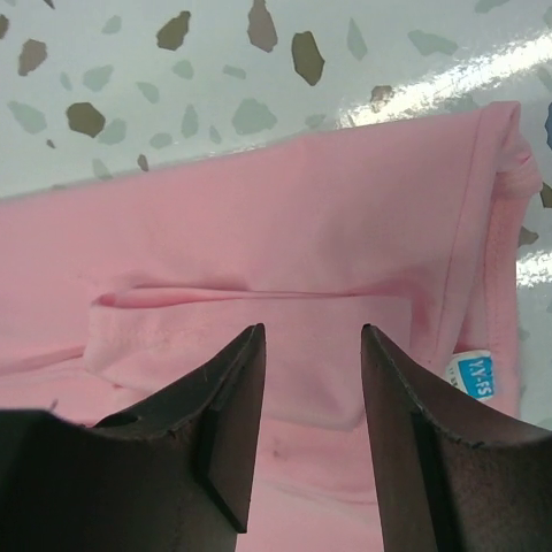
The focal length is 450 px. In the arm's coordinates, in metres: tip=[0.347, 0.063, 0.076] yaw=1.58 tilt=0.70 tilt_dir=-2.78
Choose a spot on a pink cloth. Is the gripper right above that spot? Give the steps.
Pink cloth: pixel (83, 293)
Where the gripper would land: (341, 303)
Gap right in the image ≈ -0.146 m
Gap up in the image ≈ -0.009 m (measured parallel to the ground, though from here the point appears above the landing spot)
Image right, in the arm's axes = (cos(yaw), sin(yaw)) = (cos(1.58), sin(1.58)) = (-0.009, 1.000)
Image up, in the arm's axes = (-sin(yaw), cos(yaw)) = (-1.000, -0.009)
Move = gap right × image right + gap up × image up = -0.146 × (-0.009, 1.000) + (-0.009) × (-1.000, -0.009) = (0.010, -0.146) m
New position = tip + move = (0.347, 0.063) + (0.010, -0.146) = (0.357, -0.083) m
Length of the move = √(0.010² + (-0.146)²) = 0.146 m
Lined up (within 0.02 m)? 0.146 ≥ 0.02, so no
